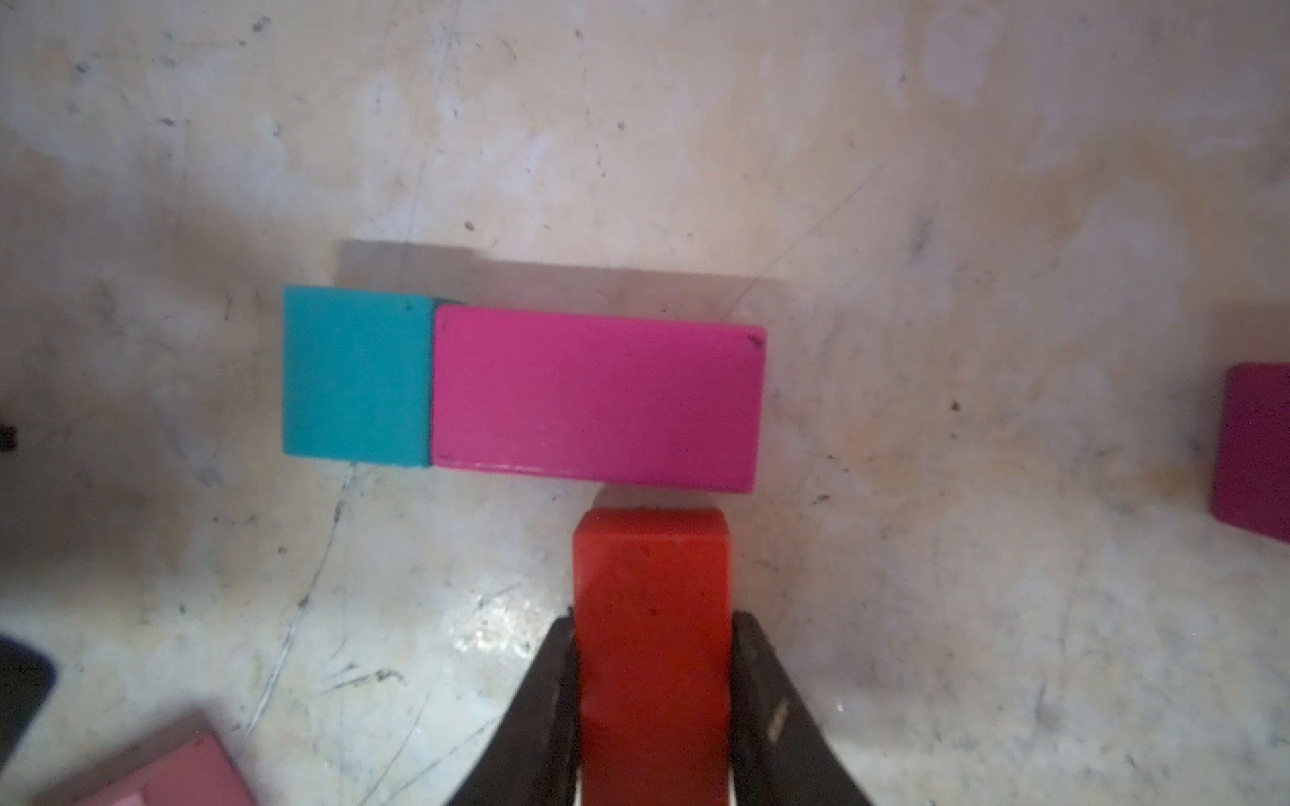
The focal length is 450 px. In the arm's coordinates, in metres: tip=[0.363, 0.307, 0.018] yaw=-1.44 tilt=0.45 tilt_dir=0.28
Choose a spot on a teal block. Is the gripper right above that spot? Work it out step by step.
Teal block: at (356, 337)
Going straight down, the gripper lands at: (649, 656)
Gap right in the image ≈ -0.054 m
Gap up in the image ≈ 0.061 m
Image right, in the arm's axes = (cos(yaw), sin(yaw)) = (cos(-1.44), sin(-1.44)) = (0.130, -0.991)
Image up, in the arm's axes = (-sin(yaw), cos(yaw)) = (0.991, 0.130)
Move = gap right × image right + gap up × image up = -0.054 × (0.130, -0.991) + 0.061 × (0.991, 0.130) = (0.053, 0.061) m
Goal = tip + move = (0.363, 0.307) + (0.053, 0.061) = (0.416, 0.368) m
Length of the move = √(0.053² + 0.061²) = 0.081 m
Lined up (within 0.02 m)? 0.081 ≥ 0.02, so no
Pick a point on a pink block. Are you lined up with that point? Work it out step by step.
Pink block: at (602, 398)
Going straight down, the gripper lands at: (649, 656)
Gap right in the image ≈ -0.008 m
Gap up in the image ≈ 0.051 m
Image right, in the arm's axes = (cos(yaw), sin(yaw)) = (cos(-1.44), sin(-1.44)) = (0.130, -0.991)
Image up, in the arm's axes = (-sin(yaw), cos(yaw)) = (0.991, 0.130)
Move = gap right × image right + gap up × image up = -0.008 × (0.130, -0.991) + 0.051 × (0.991, 0.130) = (0.050, 0.015) m
Goal = tip + move = (0.363, 0.307) + (0.050, 0.015) = (0.413, 0.322) m
Length of the move = √(0.050² + 0.015²) = 0.052 m
Lined up (within 0.02 m)? 0.052 ≥ 0.02, so no
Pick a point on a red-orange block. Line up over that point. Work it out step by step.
Red-orange block: at (652, 558)
Going straight down, the gripper lands at: (649, 656)
Gap right in the image ≈ 0.001 m
Gap up in the image ≈ 0.023 m
Image right, in the arm's axes = (cos(yaw), sin(yaw)) = (cos(-1.44), sin(-1.44)) = (0.130, -0.991)
Image up, in the arm's axes = (-sin(yaw), cos(yaw)) = (0.991, 0.130)
Move = gap right × image right + gap up × image up = 0.001 × (0.130, -0.991) + 0.023 × (0.991, 0.130) = (0.023, 0.002) m
Goal = tip + move = (0.363, 0.307) + (0.023, 0.002) = (0.386, 0.309) m
Length of the move = √(0.023² + 0.002²) = 0.023 m
Lined up before the move (within 0.02 m)? 0.023 ≥ 0.02, so no
